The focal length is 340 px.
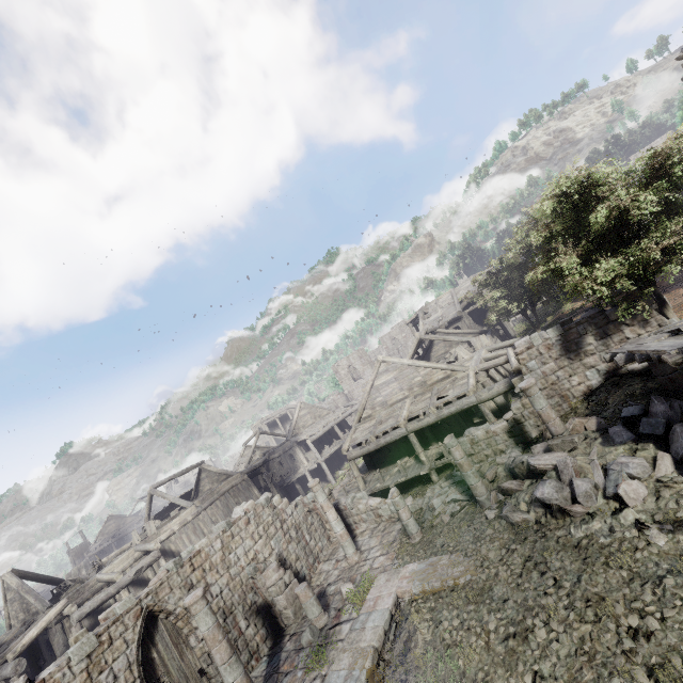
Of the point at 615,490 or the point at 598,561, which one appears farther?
the point at 615,490

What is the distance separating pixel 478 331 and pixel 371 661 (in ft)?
88.8

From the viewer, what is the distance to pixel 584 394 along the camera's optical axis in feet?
43.8

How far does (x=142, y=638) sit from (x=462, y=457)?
39.8ft

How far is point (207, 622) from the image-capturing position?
9.77 m

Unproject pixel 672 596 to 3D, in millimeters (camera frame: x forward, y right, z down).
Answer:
(6391, 6201, 4763)

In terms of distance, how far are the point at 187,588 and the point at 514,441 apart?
13.9 meters

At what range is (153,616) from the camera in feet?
36.9

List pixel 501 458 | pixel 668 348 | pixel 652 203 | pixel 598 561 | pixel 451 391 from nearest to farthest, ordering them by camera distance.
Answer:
pixel 668 348, pixel 598 561, pixel 652 203, pixel 501 458, pixel 451 391

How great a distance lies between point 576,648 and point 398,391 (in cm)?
1500

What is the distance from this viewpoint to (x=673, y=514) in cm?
757

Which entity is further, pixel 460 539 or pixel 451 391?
pixel 451 391

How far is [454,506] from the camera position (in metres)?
14.1

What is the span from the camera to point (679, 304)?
50.6 feet

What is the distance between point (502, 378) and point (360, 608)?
1532cm

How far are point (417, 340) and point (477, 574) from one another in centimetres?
2096

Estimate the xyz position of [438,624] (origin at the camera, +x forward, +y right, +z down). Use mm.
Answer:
(9594, 2713, 7960)

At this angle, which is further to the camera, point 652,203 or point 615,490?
point 652,203

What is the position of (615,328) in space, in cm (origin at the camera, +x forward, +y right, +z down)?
(1268, 1016, -50)

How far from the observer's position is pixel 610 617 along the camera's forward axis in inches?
267

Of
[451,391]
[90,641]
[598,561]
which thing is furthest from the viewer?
[451,391]

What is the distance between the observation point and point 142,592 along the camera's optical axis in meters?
11.4

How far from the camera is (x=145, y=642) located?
10.8 metres
